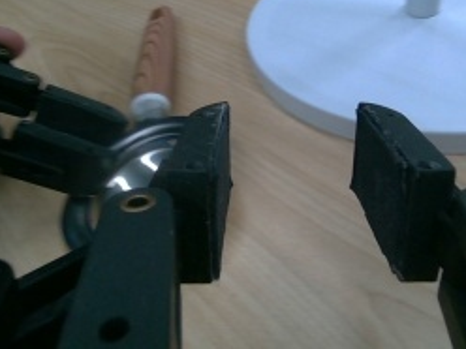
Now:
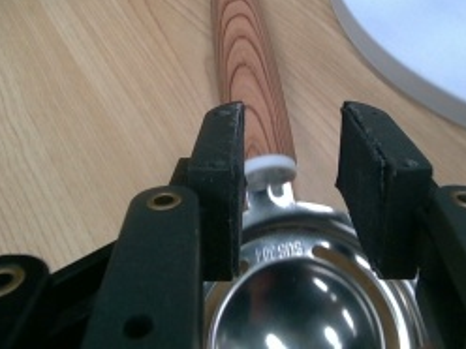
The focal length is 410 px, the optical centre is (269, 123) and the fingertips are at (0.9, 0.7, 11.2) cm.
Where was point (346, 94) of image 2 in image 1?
[272, 138]
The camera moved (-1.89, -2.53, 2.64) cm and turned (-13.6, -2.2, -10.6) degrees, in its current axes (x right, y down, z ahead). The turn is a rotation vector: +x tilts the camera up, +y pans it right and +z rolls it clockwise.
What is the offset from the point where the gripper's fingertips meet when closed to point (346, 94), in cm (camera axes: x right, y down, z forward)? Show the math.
In image 1: (272, 138)
Lens distortion: small
Corrected for the turn = (272, 138) rotated by (13.6, 2.2, 10.6) degrees = (294, 42)
Shift in x = 294 − 346 = -52 px
Pixels from centre = 294 − 269 = 25 px
Depth = (focal length × move right − pixels from centre × move ahead) / shift = (410 × (-1.89) − 25 × 2.64) / (-52) = (-774.9 − 66) / (-52) = -840.9 / (-52) = 16.2 cm
Right of the camera = (x − centre x) × depth / focal length = (346 − 269) × 16.2 / 410 = 3.0 cm
Down from the camera = (y − centre y) × depth / focal length = (94 − 123) × 16.2 / 410 = -1.1 cm
From the fingertips = (right, down, depth) − fingertips = (3.0, -1.1, 16.2) − (0.9, 0.7, 11.2) = (2.1, -1.8, 5.0) cm
Between the fingers? no
